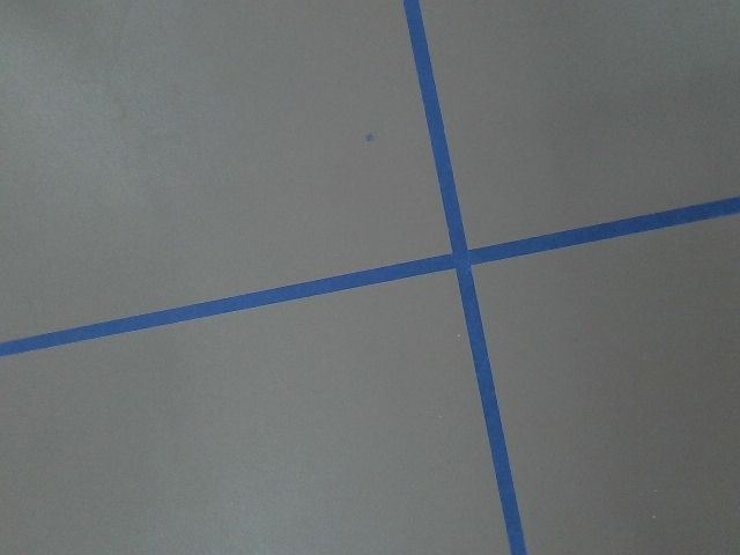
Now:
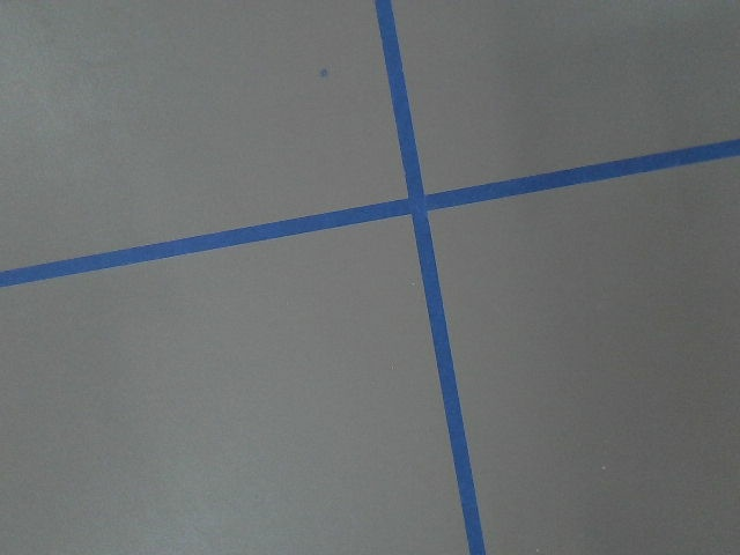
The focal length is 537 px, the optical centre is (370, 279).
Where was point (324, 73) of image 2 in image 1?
[370, 138]
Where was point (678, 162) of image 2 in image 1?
[721, 213]
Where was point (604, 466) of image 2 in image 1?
[654, 515]
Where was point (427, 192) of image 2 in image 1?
[470, 247]
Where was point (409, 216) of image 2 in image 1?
[454, 271]
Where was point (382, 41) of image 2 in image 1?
[424, 105]
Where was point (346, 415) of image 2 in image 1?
[396, 462]
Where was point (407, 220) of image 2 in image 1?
[452, 274]
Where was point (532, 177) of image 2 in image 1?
[573, 231]
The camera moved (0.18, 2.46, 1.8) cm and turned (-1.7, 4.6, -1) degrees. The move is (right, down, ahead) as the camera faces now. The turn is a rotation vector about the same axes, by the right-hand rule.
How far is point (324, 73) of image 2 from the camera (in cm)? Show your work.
Match in image 1: (370, 138)
Lens distortion: small
Without the rotation = (370, 138) rotated by (1.7, -4.6, 1) degrees = (329, 120)
Disparity in y = 120 - 73 = 47 px
Pixels from centre = 120 - 279 = -159 px
Depth = (focal length * move down - pixels from centre * move ahead) / disparity = (537 * 2.46 - (-159) * 1.8) / 47 = (1321.02 - (-286.2)) / 47 = 1607.22 / 47 = 34.2 cm
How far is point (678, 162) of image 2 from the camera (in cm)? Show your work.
Match in image 1: (721, 213)
Lens distortion: small
Without the rotation = (721, 213) rotated by (1.7, -4.6, 1) degrees = (665, 206)
Disparity in y = 206 - 162 = 44 px
Pixels from centre = 206 - 279 = -73 px
Depth = (focal length * move down - pixels from centre * move ahead) / disparity = (537 * 2.46 - (-73) * 1.8) / 44 = (1321.02 - (-131.4)) / 44 = 1452.42 / 44 = 33.0 cm
